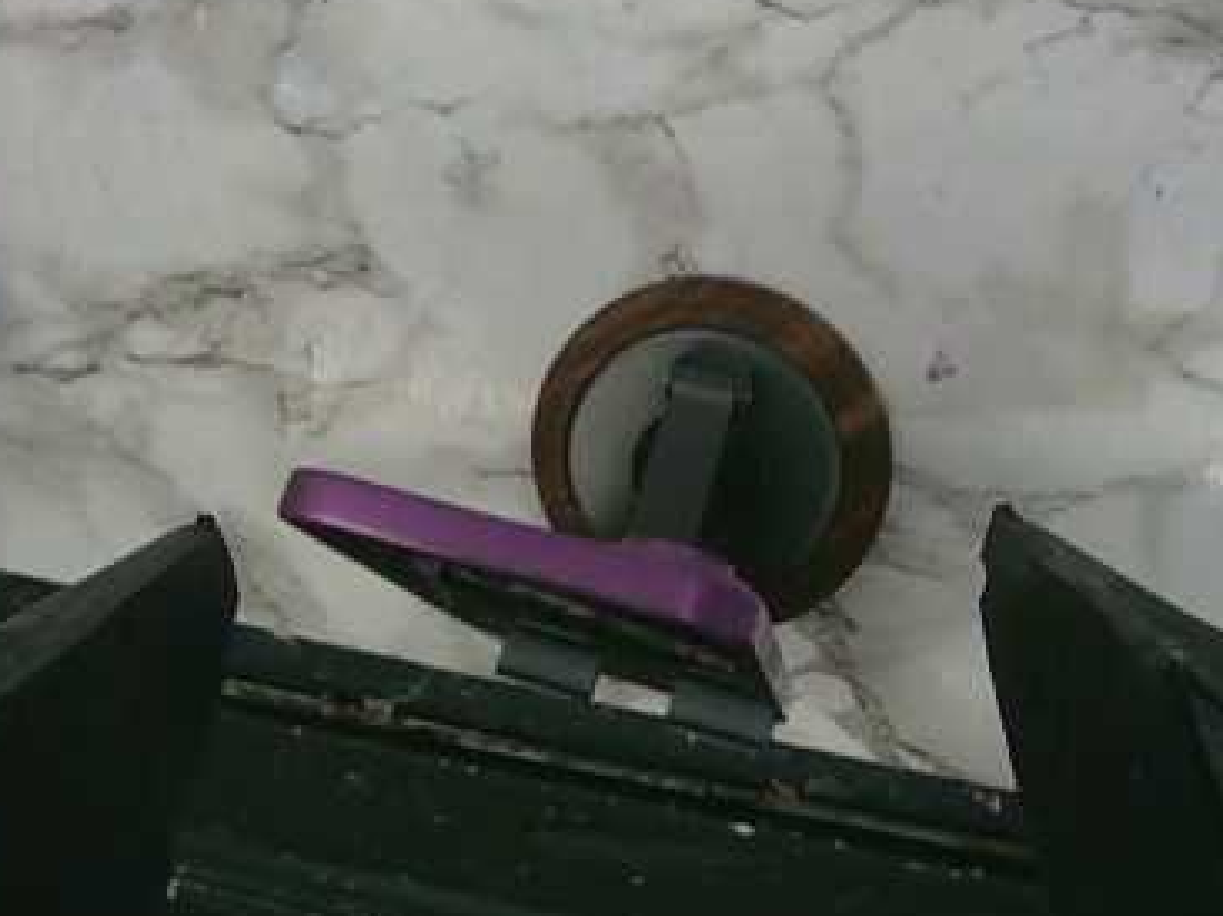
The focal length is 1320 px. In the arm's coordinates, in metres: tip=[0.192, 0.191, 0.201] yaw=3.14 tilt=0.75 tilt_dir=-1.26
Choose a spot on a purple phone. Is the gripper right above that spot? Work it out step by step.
Purple phone: at (659, 610)
Spot straight below the gripper: (836, 341)
Error right in the image ≈ 0.001 m
Error up in the image ≈ -0.012 m
Image right, in the arm's axes = (cos(yaw), sin(yaw)) = (cos(3.14), sin(3.14)) = (-1.000, 0.002)
Image up, in the arm's axes = (-sin(yaw), cos(yaw)) = (-0.002, -1.000)
Move = error right × image right + error up × image up = 0.001 × (-1.000, 0.002) + (-0.012) × (-0.002, -1.000) = (-0.001, 0.012) m
Goal = tip + move = (0.192, 0.191) + (-0.001, 0.012) = (0.191, 0.203) m
Length of the move = √((-0.001)² + 0.012²) = 0.012 m
Lined up (within 0.02 m)? 0.012 < 0.02, so yes
